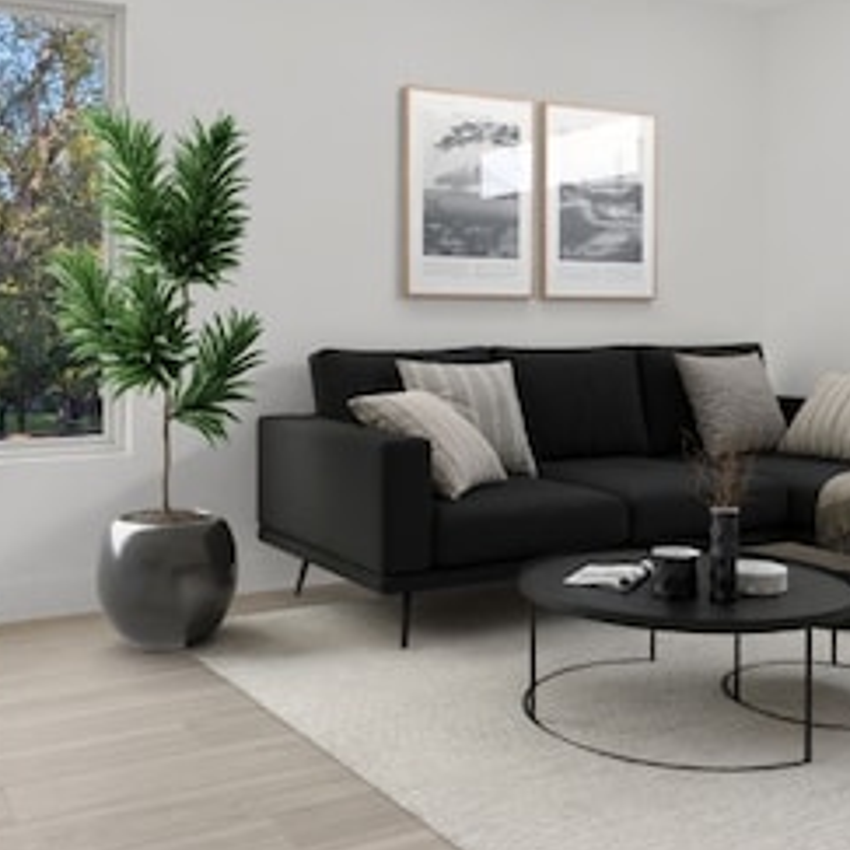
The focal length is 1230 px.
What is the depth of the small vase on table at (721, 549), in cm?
311.9
